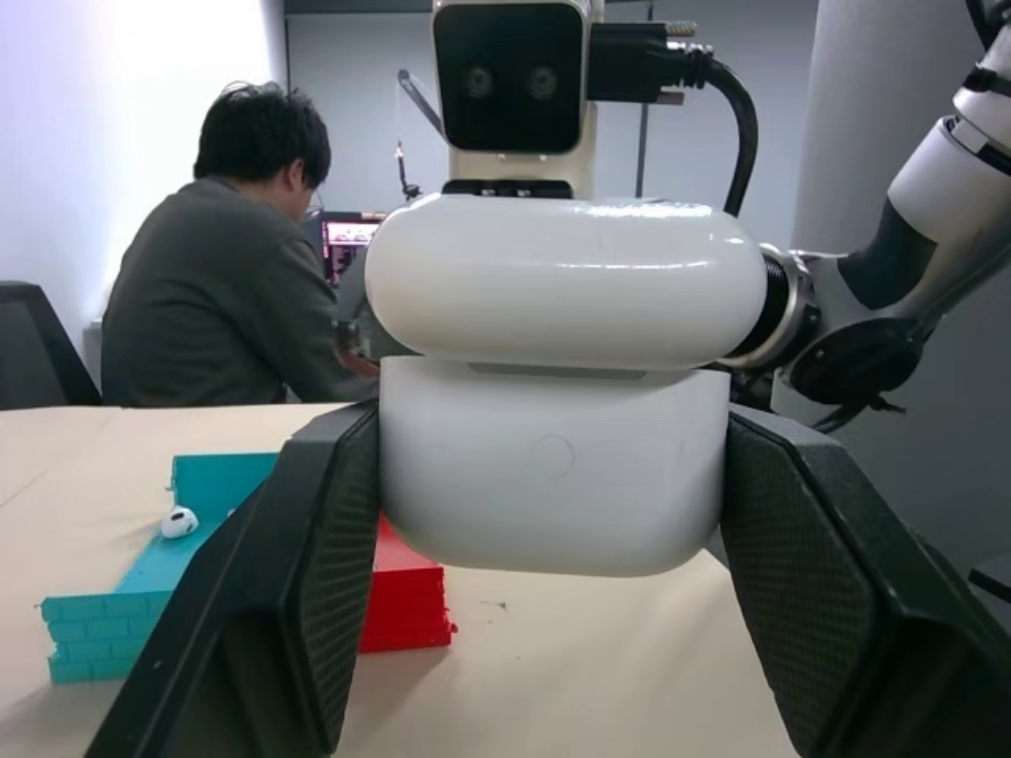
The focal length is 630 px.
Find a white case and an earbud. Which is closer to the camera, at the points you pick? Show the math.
White case: at (548, 474), depth ≈ 8.3 cm
Earbud: at (180, 521), depth ≈ 33.9 cm
Depths: 8.3 < 33.9
Closer: white case
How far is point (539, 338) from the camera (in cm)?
7.7
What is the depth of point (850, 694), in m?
0.060
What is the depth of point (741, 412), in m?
0.091
